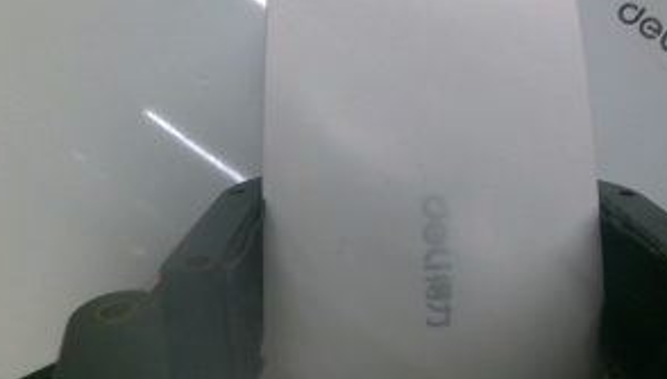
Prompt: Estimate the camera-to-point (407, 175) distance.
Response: 8.4 cm

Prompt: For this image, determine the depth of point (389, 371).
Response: 8.3 cm

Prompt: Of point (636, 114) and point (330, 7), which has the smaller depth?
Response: point (330, 7)

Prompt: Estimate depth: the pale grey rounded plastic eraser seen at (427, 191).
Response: 8.4 cm

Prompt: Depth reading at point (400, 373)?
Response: 8.3 cm

